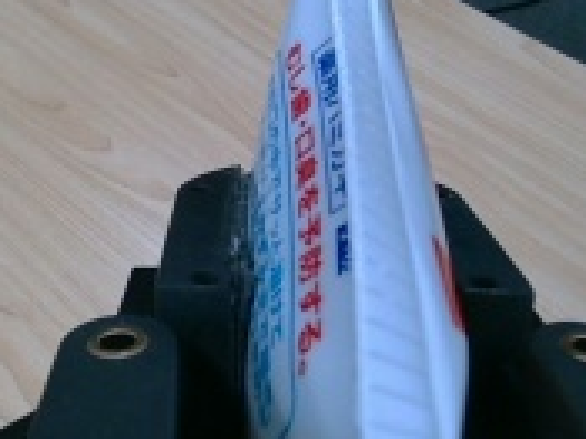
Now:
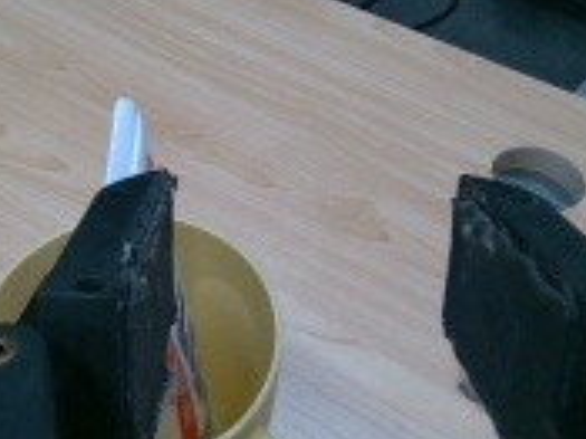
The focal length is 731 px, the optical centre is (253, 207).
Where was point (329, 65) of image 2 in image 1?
[470, 93]
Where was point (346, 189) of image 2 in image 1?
hidden
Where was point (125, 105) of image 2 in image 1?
moved
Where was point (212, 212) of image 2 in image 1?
hidden
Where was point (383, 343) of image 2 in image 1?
out of view
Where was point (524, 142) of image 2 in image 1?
out of view
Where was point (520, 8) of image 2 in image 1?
out of view
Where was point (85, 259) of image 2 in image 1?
on the gripper
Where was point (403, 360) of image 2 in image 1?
out of view
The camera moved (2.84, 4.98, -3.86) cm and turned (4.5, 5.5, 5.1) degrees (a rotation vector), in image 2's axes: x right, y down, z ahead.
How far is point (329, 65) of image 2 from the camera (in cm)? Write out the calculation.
Match in image 1: (470, 93)
Lens distortion: small
Without the rotation = (470, 93) rotated by (-4.5, -5.5, -5.1) degrees = (386, 138)
Parallax in y = 138 - 65 = 73 px
Pixels from centre = 138 - 207 = -69 px
Depth = (focal length × move down - pixels from centre × move ahead) / parallax = (731 × 4.98 - (-69) × (-3.86)) / 73 = (3640.38 - 266.34) / 73 = 3374.04 / 73 = 46.2 cm
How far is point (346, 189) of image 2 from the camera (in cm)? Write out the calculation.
Match in image 1: hidden, so can't triangulate
Depth by eye ≈ 38.5 cm
